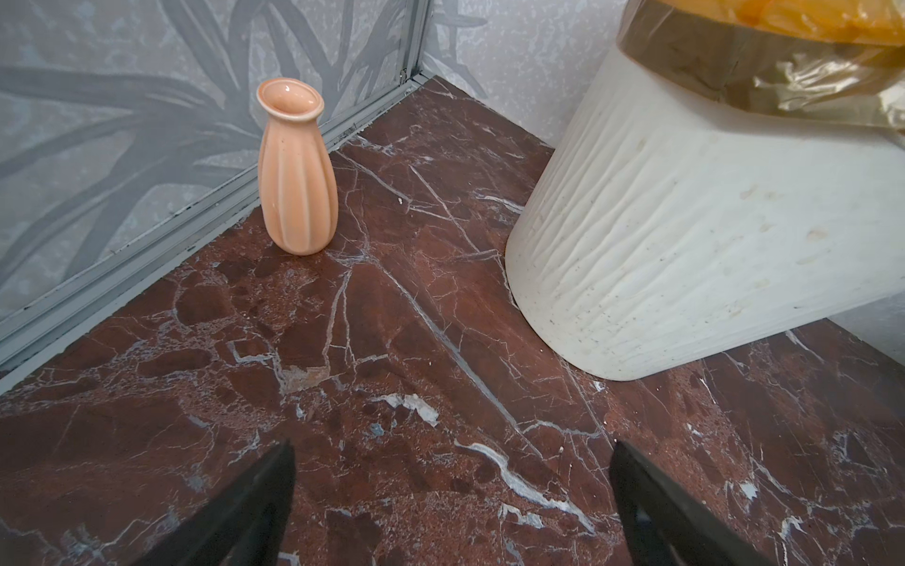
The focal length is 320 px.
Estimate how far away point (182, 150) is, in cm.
30.1
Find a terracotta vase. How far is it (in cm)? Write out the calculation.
Pixel: (297, 181)
Edge pixels: (258, 171), (329, 161)
Size in the image = √((329 − 258)² + (171 − 161)²) = 72 px
Actual size ≈ 4.9 cm
Depth = focal length × actual size / size in the image = 320 × 4.9 / 72 = 21.8 cm
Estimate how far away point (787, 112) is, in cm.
13.0
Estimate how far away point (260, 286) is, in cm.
26.4
